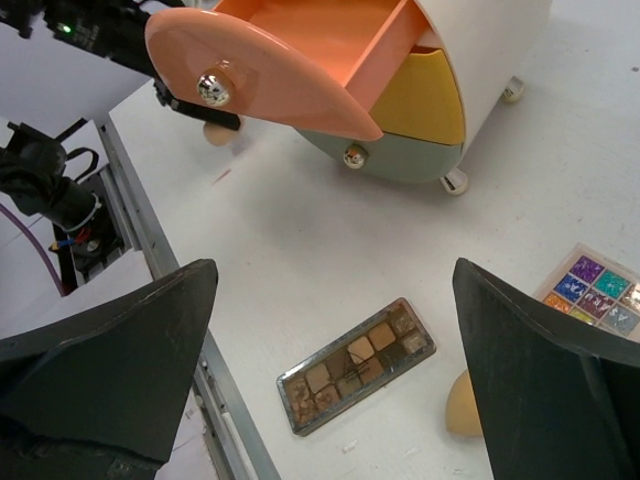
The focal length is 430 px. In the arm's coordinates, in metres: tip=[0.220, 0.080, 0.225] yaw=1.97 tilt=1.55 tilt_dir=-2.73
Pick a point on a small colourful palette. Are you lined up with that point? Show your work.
Small colourful palette: at (593, 288)
Where the gripper would land, going straight down: (446, 417)
Error right in the picture ≈ 0.119 m
Error up in the picture ≈ 0.077 m
Picture right, in the arm's axes = (cos(yaw), sin(yaw)) = (cos(1.97), sin(1.97)) = (-0.389, 0.921)
Picture up, in the arm's axes = (-sin(yaw), cos(yaw)) = (-0.921, -0.389)
Move = error right × picture right + error up × picture up = 0.119 × (-0.389, 0.921) + 0.077 × (-0.921, -0.389) = (-0.117, 0.080) m
New position = tip + move = (0.220, 0.080) + (-0.117, 0.080) = (0.103, 0.160) m
Distance to move = √((-0.117)² + 0.080²) = 0.142 m
Lined up (within 0.02 m)? 0.142 ≥ 0.02, so no
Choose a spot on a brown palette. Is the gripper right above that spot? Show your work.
Brown palette: at (390, 342)
Where the gripper would land, going straight down: (446, 417)
Error right in the picture ≈ -0.037 m
Error up in the picture ≈ 0.059 m
Picture right, in the arm's axes = (cos(yaw), sin(yaw)) = (cos(1.97), sin(1.97)) = (-0.389, 0.921)
Picture up, in the arm's axes = (-sin(yaw), cos(yaw)) = (-0.921, -0.389)
Move = error right × picture right + error up × picture up = -0.037 × (-0.389, 0.921) + 0.059 × (-0.921, -0.389) = (-0.040, -0.057) m
New position = tip + move = (0.220, 0.080) + (-0.040, -0.057) = (0.180, 0.023) m
Distance to move = √((-0.040)² + (-0.057)²) = 0.070 m
Lined up (within 0.02 m)? 0.070 ≥ 0.02, so no
